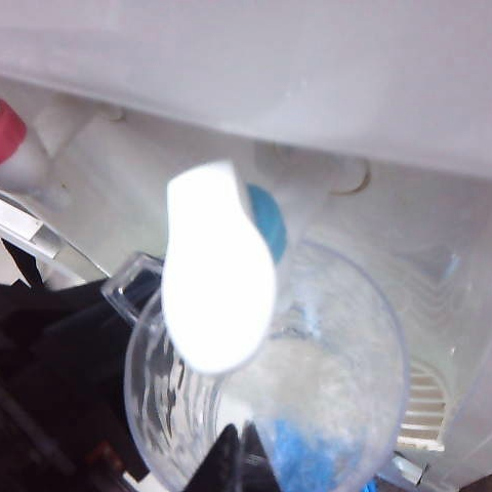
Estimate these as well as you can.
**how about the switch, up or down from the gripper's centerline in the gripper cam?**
up

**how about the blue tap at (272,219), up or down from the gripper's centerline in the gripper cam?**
up

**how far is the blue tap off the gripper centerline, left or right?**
right: 0.6 centimeters

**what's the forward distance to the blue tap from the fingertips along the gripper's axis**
3.6 centimeters

